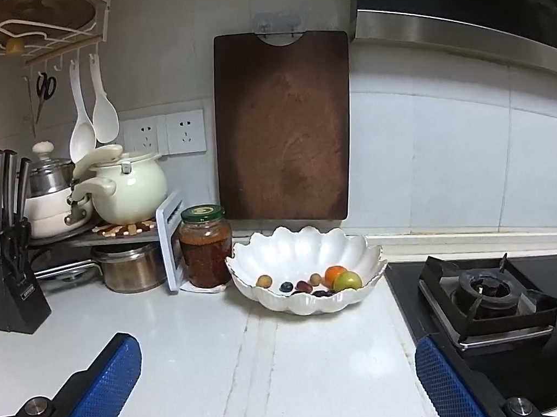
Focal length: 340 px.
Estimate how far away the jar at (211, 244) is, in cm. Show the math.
Physical span ≈ 9.6 cm
Opposite edges: (181, 252), (231, 240)
Apparent span = √((231 − 181)² + (252 − 240)²) = 51 px
Distance = focal length × physical span / apparent span = 340 × 9.6 / 51 = 64.0 cm
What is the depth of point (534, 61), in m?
0.469
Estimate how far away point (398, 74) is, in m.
0.600
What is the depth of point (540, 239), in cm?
68.9
